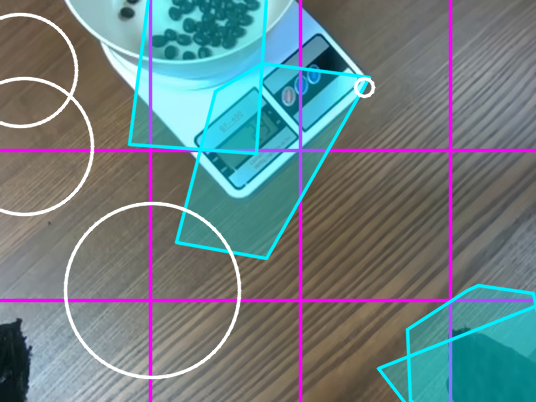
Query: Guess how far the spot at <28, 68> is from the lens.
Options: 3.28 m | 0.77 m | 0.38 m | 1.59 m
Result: 0.38 m
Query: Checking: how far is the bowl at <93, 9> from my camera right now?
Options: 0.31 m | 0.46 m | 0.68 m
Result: 0.31 m
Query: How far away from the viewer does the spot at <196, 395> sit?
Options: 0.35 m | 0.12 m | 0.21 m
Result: 0.35 m
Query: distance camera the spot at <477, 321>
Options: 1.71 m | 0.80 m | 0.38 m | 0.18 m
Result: 0.38 m
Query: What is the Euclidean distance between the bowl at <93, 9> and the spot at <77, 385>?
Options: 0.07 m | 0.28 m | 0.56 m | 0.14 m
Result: 0.28 m
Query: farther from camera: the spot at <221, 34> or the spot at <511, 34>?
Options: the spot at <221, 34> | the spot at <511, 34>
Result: the spot at <511, 34>
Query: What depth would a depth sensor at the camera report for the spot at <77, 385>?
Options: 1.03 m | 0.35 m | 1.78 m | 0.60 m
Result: 0.35 m
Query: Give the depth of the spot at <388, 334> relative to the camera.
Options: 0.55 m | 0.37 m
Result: 0.37 m
